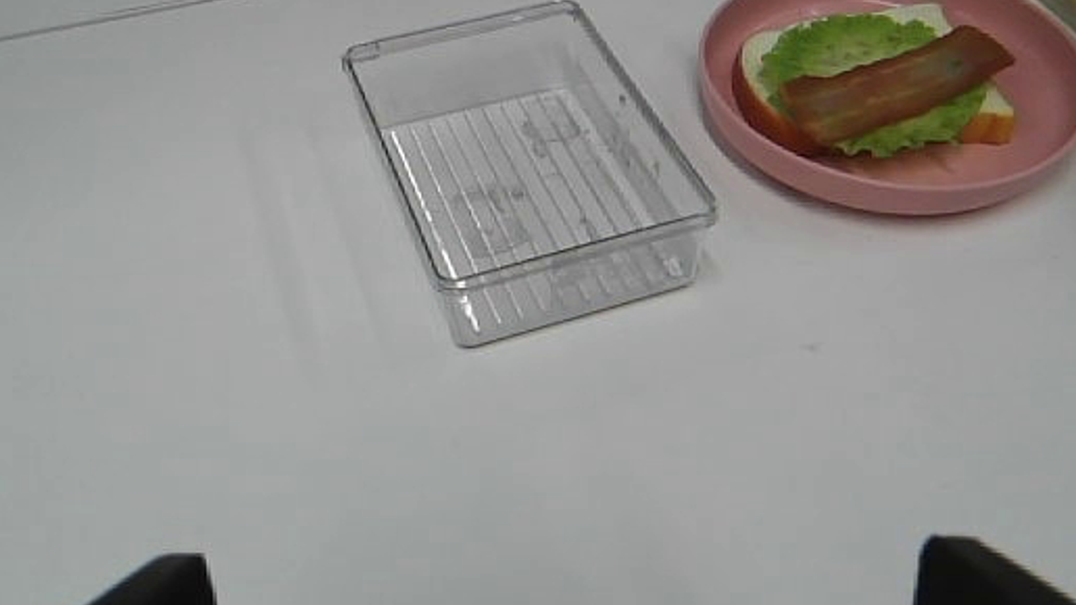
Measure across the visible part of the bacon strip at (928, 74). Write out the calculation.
Actual size ≈ 12.3 cm
Endpoints: (792, 118), (1005, 51)
Apparent size = √((1005 - 792)² + (118 - 51)²) = 223 px
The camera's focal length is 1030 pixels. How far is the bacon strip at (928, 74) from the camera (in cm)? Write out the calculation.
Depth = focal length × actual size / apparent size = 1030 × 12.3 / 223 = 56.8 cm
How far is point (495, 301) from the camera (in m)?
0.455
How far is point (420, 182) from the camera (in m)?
0.548
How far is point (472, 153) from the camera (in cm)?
56.3
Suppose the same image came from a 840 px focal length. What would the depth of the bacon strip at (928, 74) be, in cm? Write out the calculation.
Depth = focal length × actual size / apparent size = 840 × 12.3 / 223 = 46.3 cm
